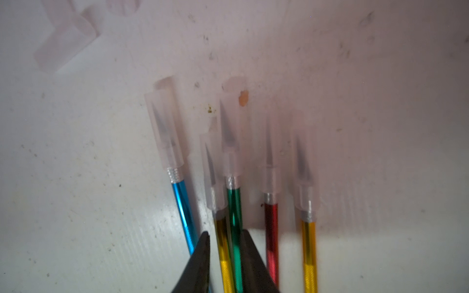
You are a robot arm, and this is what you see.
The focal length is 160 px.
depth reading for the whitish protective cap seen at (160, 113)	100 mm
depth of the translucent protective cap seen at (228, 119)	95 mm
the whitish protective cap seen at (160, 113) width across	15 mm
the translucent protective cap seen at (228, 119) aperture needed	11 mm
